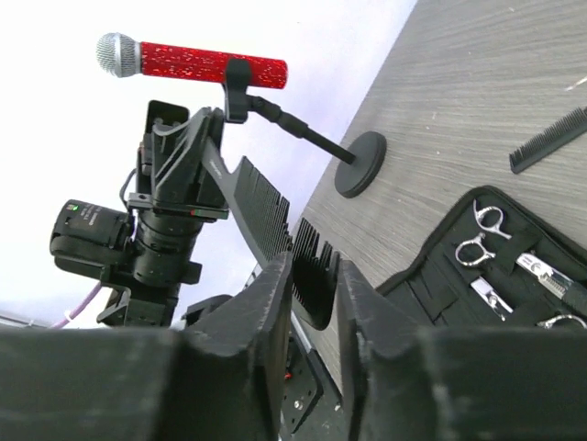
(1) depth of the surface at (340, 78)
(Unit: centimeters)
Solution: approx. 76.0 cm
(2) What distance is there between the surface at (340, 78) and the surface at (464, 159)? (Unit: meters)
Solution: approx. 0.418 m
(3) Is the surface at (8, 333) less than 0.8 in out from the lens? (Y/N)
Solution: N
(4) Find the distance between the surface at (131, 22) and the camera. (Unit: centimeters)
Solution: approx. 64.7 cm
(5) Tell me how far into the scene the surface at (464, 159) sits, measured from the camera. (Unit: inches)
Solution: approx. 16.1 in
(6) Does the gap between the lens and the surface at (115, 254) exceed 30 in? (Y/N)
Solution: N
